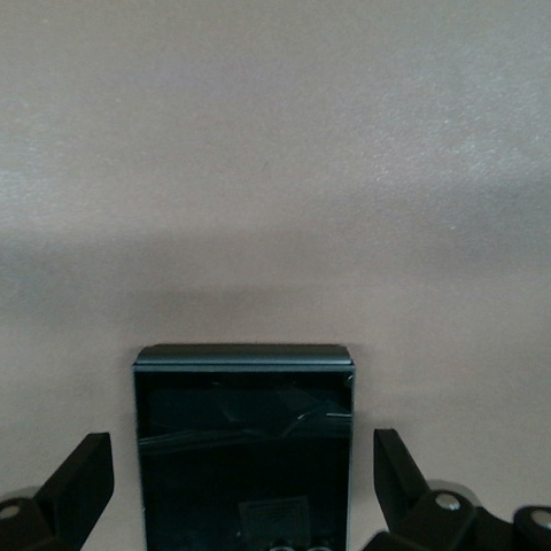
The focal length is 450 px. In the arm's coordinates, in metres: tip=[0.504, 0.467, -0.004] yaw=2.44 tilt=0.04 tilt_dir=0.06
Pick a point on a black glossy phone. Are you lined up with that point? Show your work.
Black glossy phone: pixel (243, 442)
Going straight down, the gripper lands at: (243, 438)
Offset right in the picture ≈ 0.001 m
Offset up in the picture ≈ 0.006 m
Picture right, in the arm's axes = (cos(yaw), sin(yaw)) = (cos(2.44), sin(2.44)) = (-0.764, 0.645)
Picture up, in the arm's axes = (-sin(yaw), cos(yaw)) = (-0.645, -0.764)
Move = offset right * picture right + offset up * picture up = 0.001 * (-0.764, 0.645) + 0.006 * (-0.645, -0.764) = (-0.005, -0.004) m
Target = tip + move = (0.504, 0.467) + (-0.005, -0.004) = (0.499, 0.463) m
Distance to move = sqrt((-0.005)^2 + (-0.004)^2) = 0.006 m
Lined up (within 0.02 m)? 0.006 < 0.02, so yes
